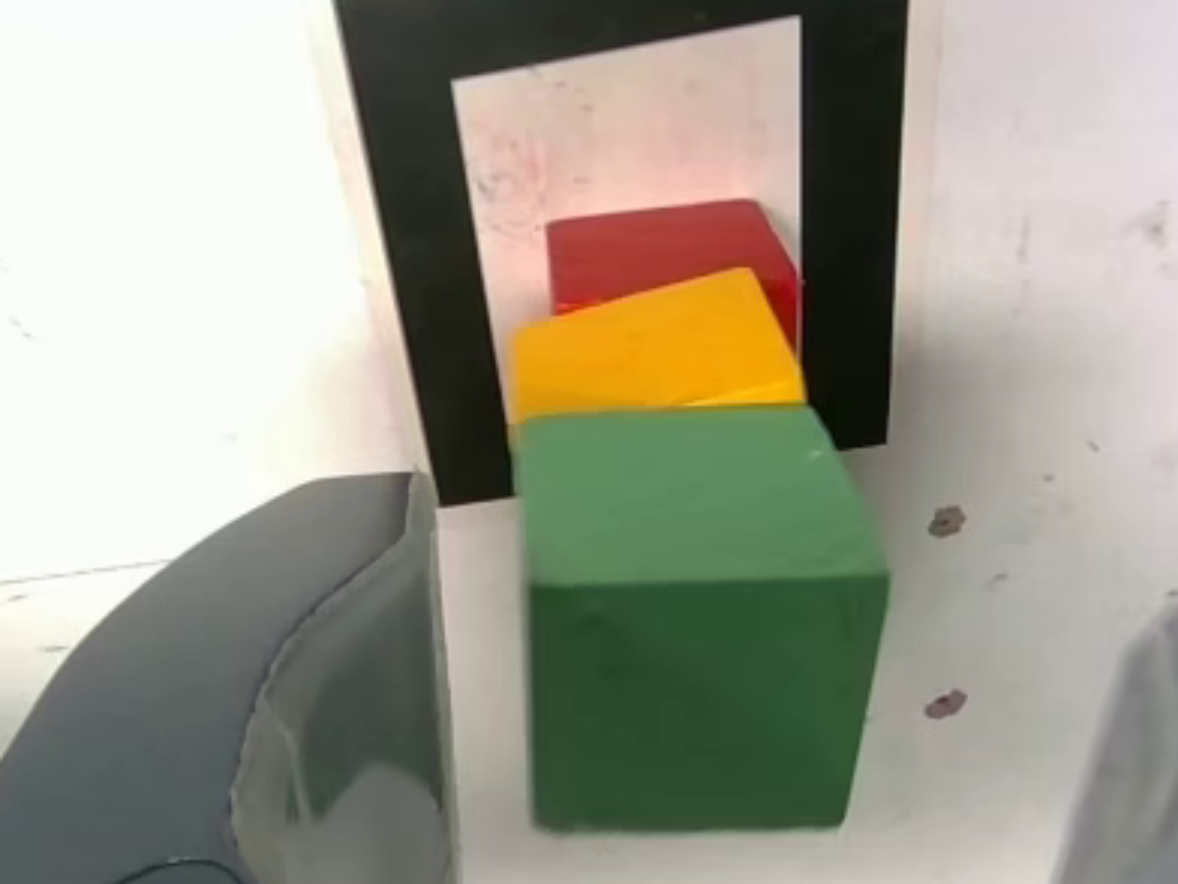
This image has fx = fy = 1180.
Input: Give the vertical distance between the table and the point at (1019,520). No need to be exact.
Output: Approx. 0 mm.
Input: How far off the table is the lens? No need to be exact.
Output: Approx. 223 mm.
